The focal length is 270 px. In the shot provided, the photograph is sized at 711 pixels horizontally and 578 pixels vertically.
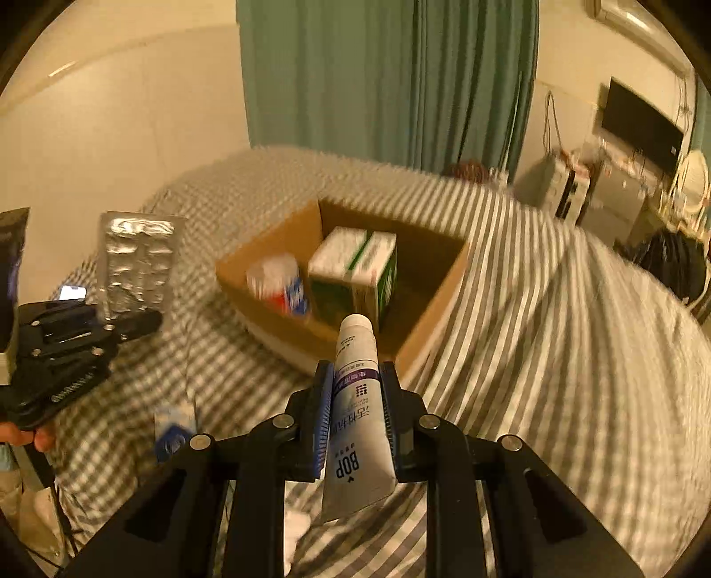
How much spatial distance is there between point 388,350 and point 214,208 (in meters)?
0.50

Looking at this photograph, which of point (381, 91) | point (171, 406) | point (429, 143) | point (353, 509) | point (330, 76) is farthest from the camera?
point (429, 143)

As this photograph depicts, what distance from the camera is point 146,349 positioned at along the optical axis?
0.968 ft

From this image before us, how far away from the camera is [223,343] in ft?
1.04

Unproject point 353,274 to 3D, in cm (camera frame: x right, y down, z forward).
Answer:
(-0.1, -2.3, 26.6)

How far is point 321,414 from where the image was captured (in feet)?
0.27

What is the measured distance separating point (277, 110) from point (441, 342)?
1.04 m

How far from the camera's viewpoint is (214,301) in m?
0.36

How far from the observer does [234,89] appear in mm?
609

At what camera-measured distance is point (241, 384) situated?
0.28 meters

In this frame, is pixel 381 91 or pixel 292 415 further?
pixel 381 91

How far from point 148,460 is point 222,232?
0.42 m

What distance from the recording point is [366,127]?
1413mm

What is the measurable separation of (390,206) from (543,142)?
1.80 m

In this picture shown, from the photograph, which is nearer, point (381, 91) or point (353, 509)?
point (353, 509)

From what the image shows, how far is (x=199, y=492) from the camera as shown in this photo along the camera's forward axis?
0.05m

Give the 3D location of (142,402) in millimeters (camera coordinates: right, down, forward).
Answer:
(-258, 127, 241)

